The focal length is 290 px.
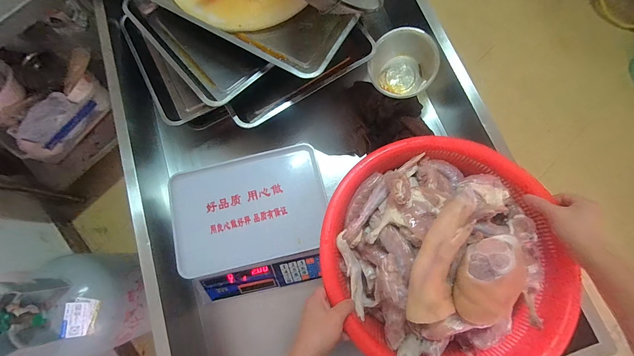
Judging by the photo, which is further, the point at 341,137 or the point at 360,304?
the point at 341,137

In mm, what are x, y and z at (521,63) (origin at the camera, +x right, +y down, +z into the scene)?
(963, -539, 1358)

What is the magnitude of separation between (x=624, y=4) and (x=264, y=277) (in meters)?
1.843

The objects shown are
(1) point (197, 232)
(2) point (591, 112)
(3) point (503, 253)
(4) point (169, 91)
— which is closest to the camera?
(3) point (503, 253)

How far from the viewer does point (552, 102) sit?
1303 mm

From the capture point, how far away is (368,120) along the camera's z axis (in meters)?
0.711

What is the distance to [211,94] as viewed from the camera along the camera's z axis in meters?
0.620

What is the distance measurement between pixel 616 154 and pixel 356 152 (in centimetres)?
126.3

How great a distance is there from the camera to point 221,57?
66.3 centimetres

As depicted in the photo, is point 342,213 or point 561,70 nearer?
point 342,213

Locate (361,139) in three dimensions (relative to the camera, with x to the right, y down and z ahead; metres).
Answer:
(0.112, -0.098, 0.731)

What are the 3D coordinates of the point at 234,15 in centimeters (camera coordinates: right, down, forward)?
(-17.0, -33.7, 59.7)

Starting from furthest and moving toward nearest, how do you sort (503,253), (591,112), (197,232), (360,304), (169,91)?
(591,112) → (169,91) → (197,232) → (360,304) → (503,253)

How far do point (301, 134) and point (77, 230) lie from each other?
96.6cm

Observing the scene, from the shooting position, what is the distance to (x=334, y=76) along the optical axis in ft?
2.307

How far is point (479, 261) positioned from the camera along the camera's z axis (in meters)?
0.434

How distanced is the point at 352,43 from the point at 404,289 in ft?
1.773

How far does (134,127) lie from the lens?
628 mm

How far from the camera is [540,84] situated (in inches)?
52.11

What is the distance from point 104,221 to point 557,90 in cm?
200.9

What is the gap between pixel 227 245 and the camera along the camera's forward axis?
588 mm

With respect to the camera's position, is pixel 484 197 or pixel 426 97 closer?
pixel 484 197

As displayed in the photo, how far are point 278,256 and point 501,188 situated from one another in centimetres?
43.6
